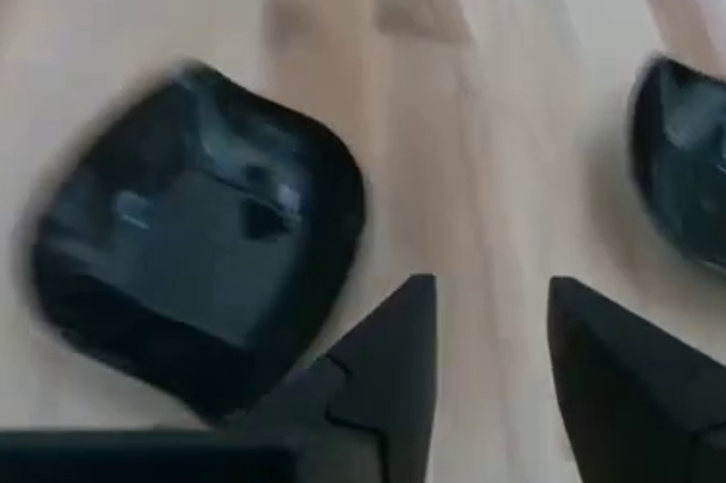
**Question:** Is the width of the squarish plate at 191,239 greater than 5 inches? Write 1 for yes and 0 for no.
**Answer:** 0

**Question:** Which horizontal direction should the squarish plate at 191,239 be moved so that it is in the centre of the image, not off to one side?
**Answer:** right

